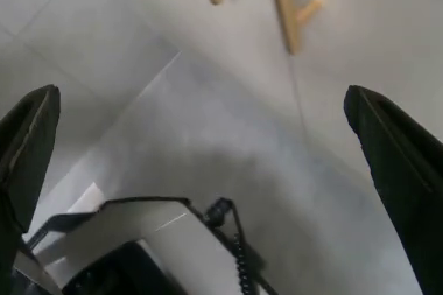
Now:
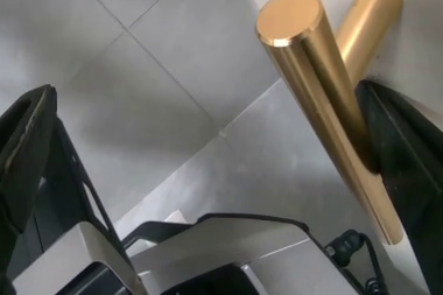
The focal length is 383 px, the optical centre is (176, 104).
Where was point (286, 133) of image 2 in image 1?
[176, 113]
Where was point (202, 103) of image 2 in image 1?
[99, 94]
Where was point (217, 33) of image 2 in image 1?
[104, 32]
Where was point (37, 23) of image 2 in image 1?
out of view
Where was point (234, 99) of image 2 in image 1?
[128, 87]
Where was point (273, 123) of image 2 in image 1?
[164, 104]
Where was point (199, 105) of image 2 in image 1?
[97, 96]
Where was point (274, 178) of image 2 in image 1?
[169, 153]
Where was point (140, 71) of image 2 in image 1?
[35, 73]
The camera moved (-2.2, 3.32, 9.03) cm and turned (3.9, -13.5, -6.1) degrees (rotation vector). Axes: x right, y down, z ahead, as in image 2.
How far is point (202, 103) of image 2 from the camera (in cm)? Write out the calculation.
Same point in image 1: (99, 94)
Lens distortion: small
Without the rotation = (99, 94) rotated by (-3.9, 13.5, 6.1) degrees = (190, 117)
Shift in y = 117 − 103 = 14 px
Pixels from centre = 117 − 104 = 13 px
Depth = (focal length × move down − pixels from centre × move ahead) ÷ shift = (383 × 3.32 − 13 × 9.03) ÷ 14 = (1271.56 − 117.39) ÷ 14 = 1154.17 ÷ 14 = 82.4 cm
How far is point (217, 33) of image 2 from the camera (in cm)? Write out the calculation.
Same point in image 1: (104, 32)
Lens distortion: small
Without the rotation = (104, 32) rotated by (-3.9, 13.5, 6.1) degrees = (202, 57)
Shift in y = 57 − 33 = 24 px
Pixels from centre = 57 − 104 = -47 px
Depth = (focal length × move down − pixels from centre × move ahead) ÷ shift = (383 × 3.32 − (-47) × 9.03) ÷ 24 = (1271.56 − (-424.41)) ÷ 24 = 1695.97 ÷ 24 = 70.7 cm
